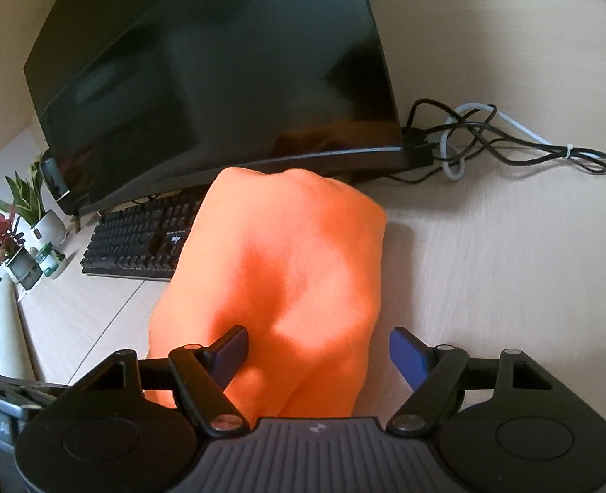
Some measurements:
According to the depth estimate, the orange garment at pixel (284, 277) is 18.5 cm from the camera.
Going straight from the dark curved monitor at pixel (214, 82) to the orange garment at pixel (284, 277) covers 19.2 cm.
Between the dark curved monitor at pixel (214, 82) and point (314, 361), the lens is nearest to point (314, 361).
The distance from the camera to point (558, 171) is 27.9 cm.
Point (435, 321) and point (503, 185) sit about 20.4 cm from each other.
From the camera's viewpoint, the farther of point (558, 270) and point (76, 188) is point (76, 188).
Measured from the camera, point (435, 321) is 21.2 cm away.
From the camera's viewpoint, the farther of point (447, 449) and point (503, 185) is point (503, 185).
